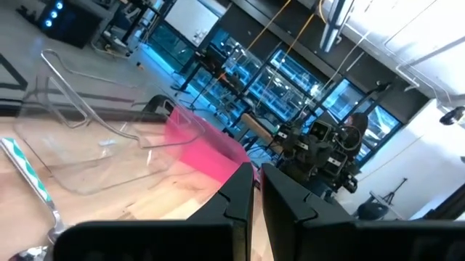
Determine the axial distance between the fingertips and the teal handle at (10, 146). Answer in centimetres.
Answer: 15.2 centimetres.
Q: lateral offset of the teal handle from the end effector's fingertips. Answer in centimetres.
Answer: 27.2 centimetres to the left.
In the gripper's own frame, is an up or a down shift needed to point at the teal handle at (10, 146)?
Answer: Down.
